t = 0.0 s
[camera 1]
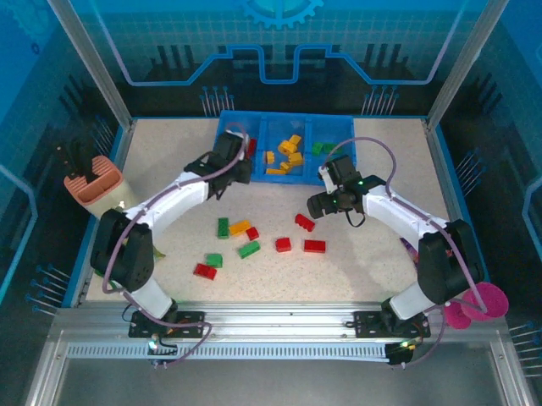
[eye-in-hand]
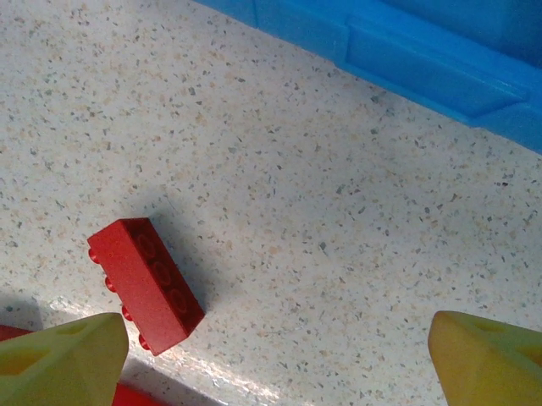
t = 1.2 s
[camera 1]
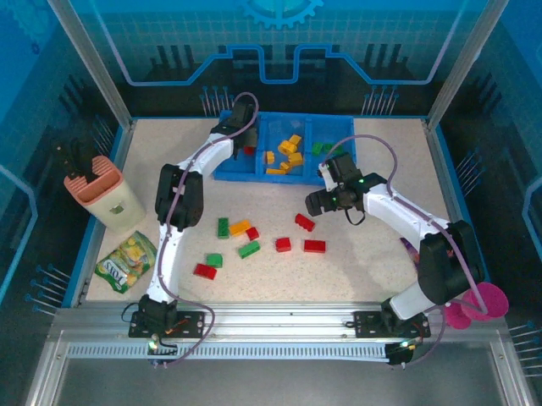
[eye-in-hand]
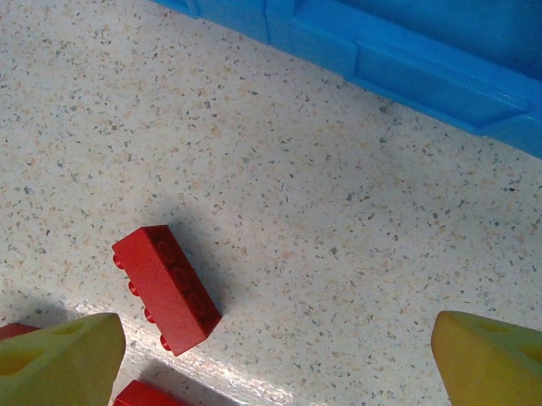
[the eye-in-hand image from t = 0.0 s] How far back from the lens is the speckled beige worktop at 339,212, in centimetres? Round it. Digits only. 18
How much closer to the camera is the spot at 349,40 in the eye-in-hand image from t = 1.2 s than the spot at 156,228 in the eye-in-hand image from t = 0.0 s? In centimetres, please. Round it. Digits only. 5
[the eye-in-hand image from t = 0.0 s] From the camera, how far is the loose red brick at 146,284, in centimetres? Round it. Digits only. 15
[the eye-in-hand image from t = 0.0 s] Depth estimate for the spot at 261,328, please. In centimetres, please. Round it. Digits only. 18
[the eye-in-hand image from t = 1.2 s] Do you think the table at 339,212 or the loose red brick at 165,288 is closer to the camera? loose red brick
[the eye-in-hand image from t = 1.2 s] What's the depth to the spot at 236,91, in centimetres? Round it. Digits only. 19
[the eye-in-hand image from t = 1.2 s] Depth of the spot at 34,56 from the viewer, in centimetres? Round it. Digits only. 20
